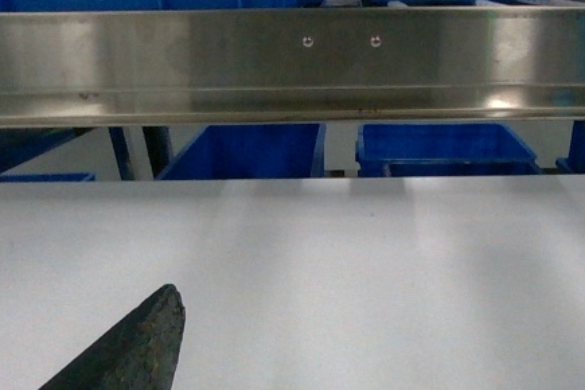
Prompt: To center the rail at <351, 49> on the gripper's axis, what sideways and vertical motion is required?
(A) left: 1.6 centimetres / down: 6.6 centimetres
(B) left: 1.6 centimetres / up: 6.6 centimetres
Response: (A) left: 1.6 centimetres / down: 6.6 centimetres

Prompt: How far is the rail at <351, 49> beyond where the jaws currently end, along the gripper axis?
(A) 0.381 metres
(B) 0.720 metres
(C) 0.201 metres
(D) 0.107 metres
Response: (A) 0.381 metres

